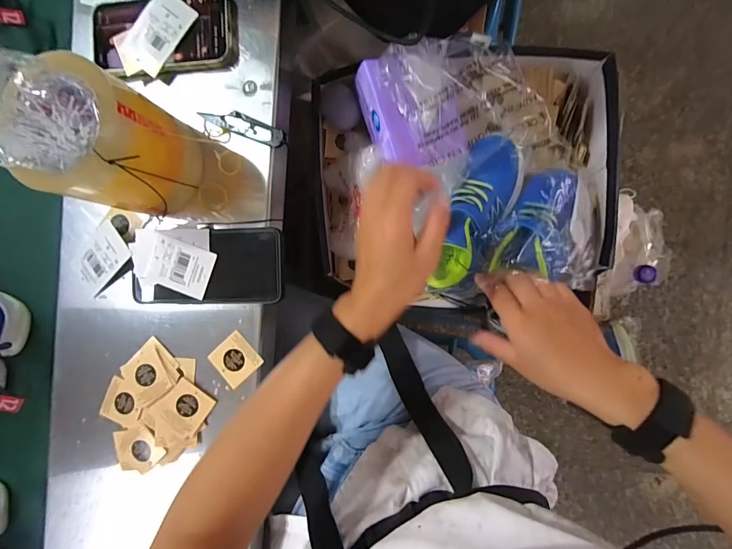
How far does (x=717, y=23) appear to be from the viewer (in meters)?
1.006

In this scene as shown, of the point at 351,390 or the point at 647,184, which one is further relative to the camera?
the point at 647,184

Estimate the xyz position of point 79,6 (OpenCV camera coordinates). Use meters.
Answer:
(-0.307, -0.287, 0.401)

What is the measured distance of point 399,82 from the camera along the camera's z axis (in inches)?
16.32

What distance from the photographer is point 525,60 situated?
48.7 centimetres

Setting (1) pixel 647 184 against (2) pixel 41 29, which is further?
(1) pixel 647 184

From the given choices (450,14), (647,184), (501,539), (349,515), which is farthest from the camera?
(647,184)

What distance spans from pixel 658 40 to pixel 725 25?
0.181m

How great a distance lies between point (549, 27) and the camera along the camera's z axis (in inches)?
40.06

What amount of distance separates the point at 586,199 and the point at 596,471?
2.976 feet

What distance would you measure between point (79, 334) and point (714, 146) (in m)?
1.420

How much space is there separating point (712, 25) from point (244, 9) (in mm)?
1291

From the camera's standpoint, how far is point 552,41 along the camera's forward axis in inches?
40.11

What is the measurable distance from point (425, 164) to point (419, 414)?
10.71 inches

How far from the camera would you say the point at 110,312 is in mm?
399

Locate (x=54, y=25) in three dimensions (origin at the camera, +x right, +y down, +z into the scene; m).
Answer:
(-0.371, -0.297, 0.445)

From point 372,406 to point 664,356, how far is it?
37.04 inches

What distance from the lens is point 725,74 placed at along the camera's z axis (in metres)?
1.000

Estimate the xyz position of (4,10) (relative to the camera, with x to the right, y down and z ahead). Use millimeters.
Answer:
(-394, -289, 408)

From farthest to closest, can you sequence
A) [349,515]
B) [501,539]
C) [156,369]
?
1. [156,369]
2. [349,515]
3. [501,539]

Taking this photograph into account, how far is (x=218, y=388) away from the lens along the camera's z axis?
15.16 inches

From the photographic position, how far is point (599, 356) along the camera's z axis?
302 mm

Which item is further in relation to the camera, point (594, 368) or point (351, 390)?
point (351, 390)
